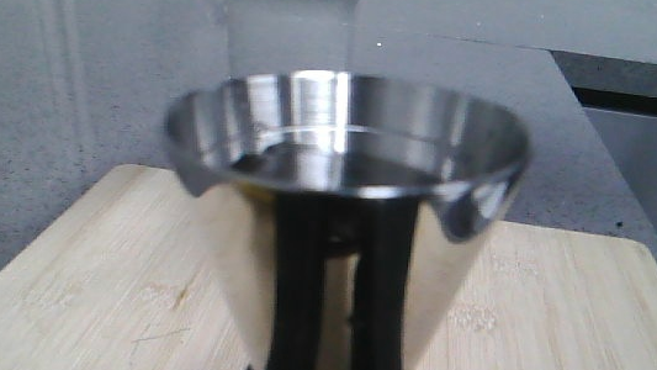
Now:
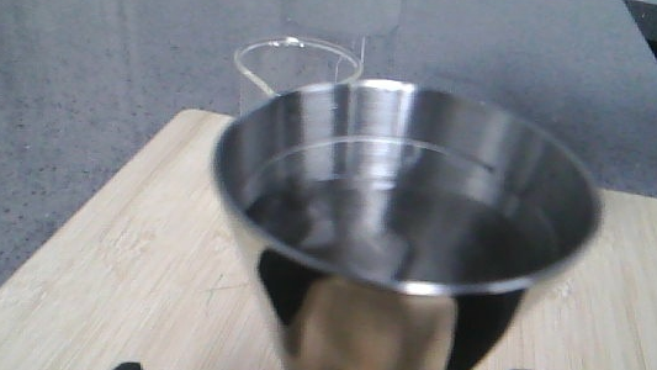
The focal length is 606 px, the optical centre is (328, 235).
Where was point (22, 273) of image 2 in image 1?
out of view
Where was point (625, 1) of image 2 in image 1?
[551, 52]
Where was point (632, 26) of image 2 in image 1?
[558, 74]
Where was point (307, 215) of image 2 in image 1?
moved
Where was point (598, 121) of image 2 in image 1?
hidden
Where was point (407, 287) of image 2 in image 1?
moved
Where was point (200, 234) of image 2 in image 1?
[129, 286]
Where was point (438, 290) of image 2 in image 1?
moved
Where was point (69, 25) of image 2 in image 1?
[8, 88]
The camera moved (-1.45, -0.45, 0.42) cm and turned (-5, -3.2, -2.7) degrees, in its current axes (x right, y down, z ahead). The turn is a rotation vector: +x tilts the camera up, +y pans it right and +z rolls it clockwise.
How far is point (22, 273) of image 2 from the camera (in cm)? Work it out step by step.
Match in image 1: out of view, so can't triangulate
Estimated depth ≈ 21.6 cm
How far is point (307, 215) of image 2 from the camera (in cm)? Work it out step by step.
Match in image 1: it moved, so can't triangulate
Estimated depth ≈ 12.5 cm
